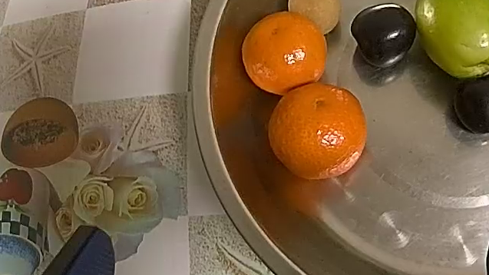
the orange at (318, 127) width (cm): 3.9
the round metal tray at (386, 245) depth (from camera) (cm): 19.4
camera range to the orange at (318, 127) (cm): 18.3
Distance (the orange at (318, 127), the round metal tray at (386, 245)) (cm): 6.1
